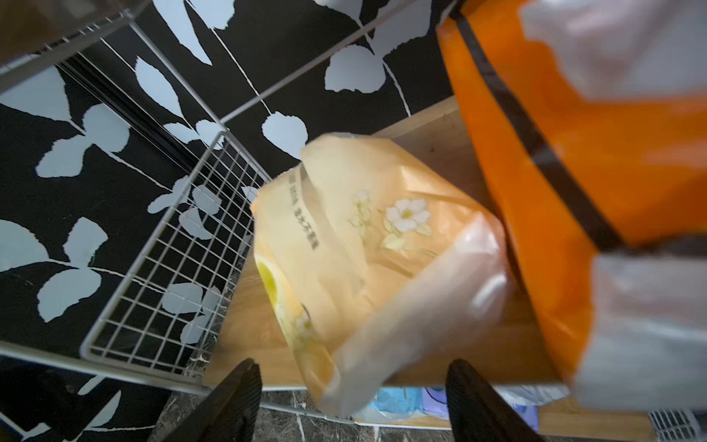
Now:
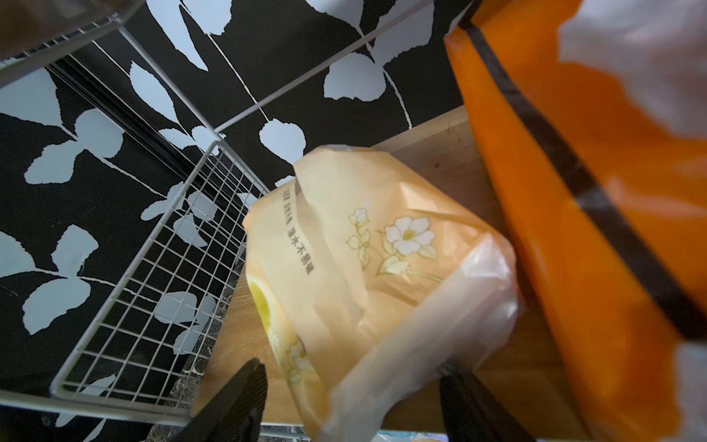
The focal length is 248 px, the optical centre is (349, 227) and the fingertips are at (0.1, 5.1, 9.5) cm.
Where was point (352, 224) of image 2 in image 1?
[355, 204]
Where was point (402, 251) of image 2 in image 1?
[400, 229]
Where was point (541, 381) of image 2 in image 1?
[520, 335]
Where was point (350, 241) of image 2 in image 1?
[352, 219]
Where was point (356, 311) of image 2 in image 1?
[358, 282]
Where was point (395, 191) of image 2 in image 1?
[395, 174]
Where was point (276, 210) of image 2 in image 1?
[283, 193]
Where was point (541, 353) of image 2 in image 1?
[518, 312]
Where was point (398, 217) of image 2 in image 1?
[397, 198]
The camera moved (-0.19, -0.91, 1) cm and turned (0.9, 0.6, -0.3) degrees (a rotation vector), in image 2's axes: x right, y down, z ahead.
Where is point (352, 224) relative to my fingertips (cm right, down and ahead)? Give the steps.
Same point in image 1: (355, 204)
Lens distortion: small, but non-square pixels can throw off triangulation
Depth by eye ≈ 9.5 cm
Right of the camera = (x − centre x) × depth ÷ focal length = (352 − 349) × 9.5 ÷ 248 = 0.1 cm
Down from the camera = (y − centre y) × depth ÷ focal length = (224 − 227) × 9.5 ÷ 248 = -0.1 cm
From the fingertips = (right, down, depth) − fingertips = (0.1, -0.1, 9.5) − (0.1, 5.1, 9.5) = (0.0, -5.2, 0.0) cm
Would the fingertips close on that exact spot? no
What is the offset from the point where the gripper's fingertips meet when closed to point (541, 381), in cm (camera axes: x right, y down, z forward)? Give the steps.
Same point in image 1: (520, 335)
Lens distortion: small
Without the rotation = (520, 335) rotated by (-0.9, -0.6, 0.3) degrees = (517, 340)
Disparity in y = 340 − 381 = -41 px
Pixels from centre = 340 − 227 = 113 px
Depth = (focal length × move down − pixels from centre × move ahead) ÷ disparity = (248 × (-0.91) − 113 × 1) ÷ (-41) = (-225.68 − 113) ÷ (-41) = -338.68 ÷ (-41) = 8.3 cm
Right of the camera ≈ 6.4 cm
Down from the camera ≈ 4.8 cm
From the fingertips = (right, down, depth) − fingertips = (6.4, 4.8, 8.3) − (0.1, 5.1, 9.5) = (6.3, -0.3, -1.2) cm
Would the fingertips close on that exact spot? no
